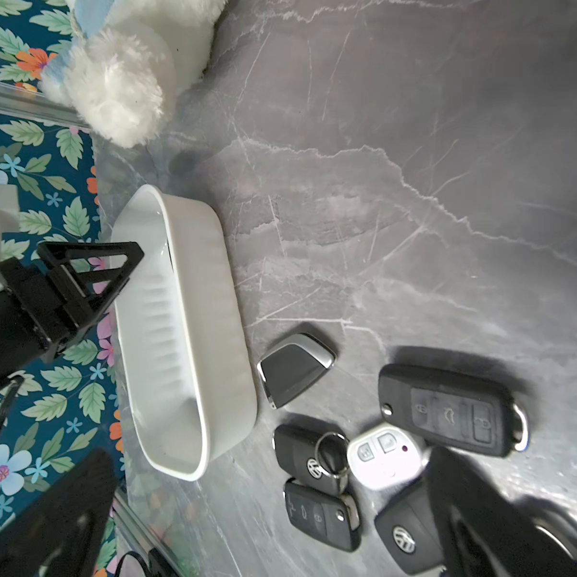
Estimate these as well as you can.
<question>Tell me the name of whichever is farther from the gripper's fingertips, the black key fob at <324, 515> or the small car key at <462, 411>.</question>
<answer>the black key fob</answer>
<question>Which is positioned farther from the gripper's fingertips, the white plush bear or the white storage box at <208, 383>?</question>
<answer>the white plush bear</answer>
